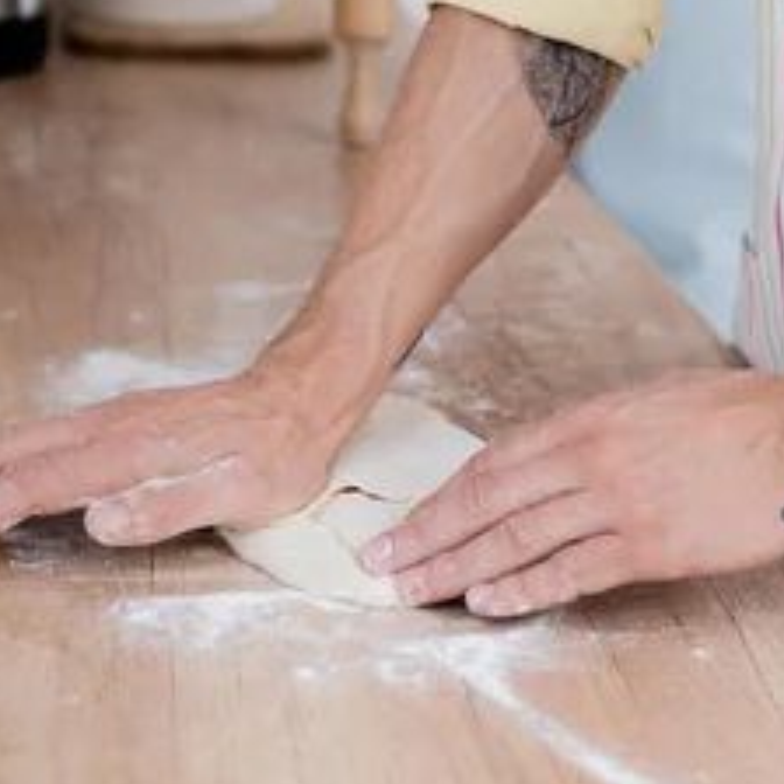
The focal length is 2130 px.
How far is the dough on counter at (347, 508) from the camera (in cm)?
82.1
